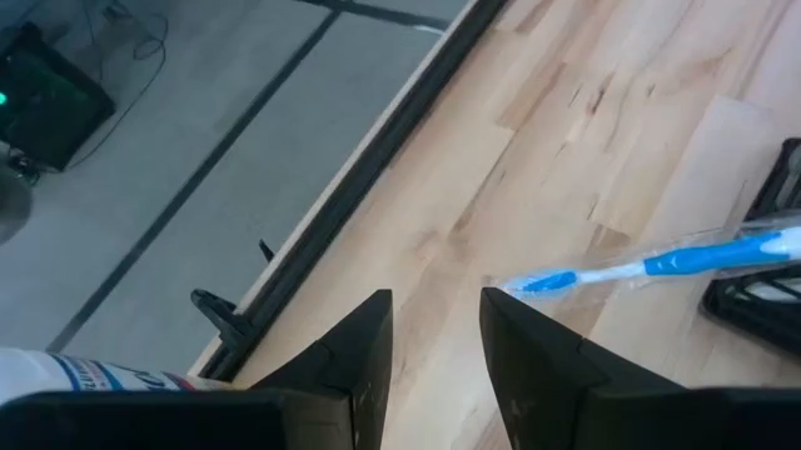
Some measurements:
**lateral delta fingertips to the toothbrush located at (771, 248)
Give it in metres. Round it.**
right 0.15 metres

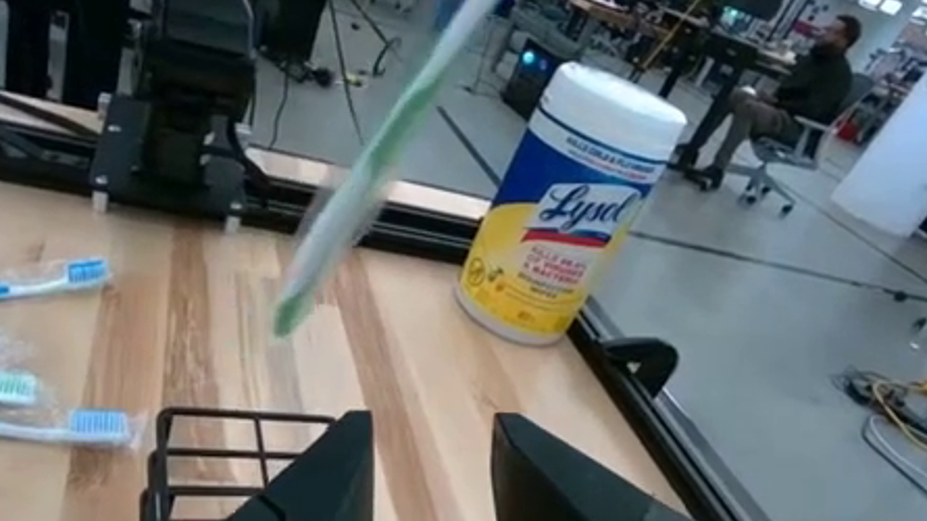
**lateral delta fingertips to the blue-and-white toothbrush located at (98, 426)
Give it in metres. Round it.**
left 0.16 metres

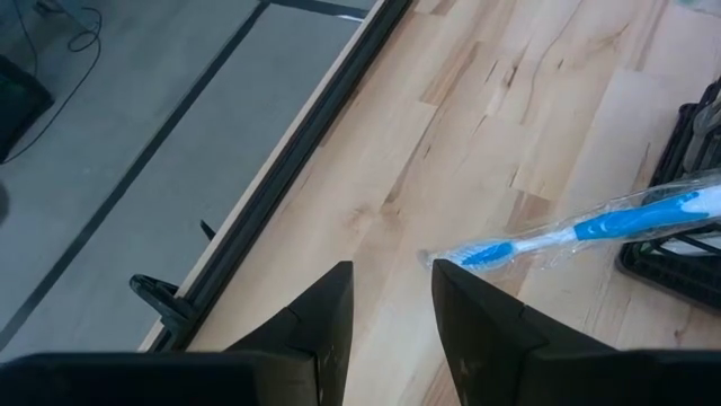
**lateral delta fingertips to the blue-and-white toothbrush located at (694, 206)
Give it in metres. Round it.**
right 0.14 metres

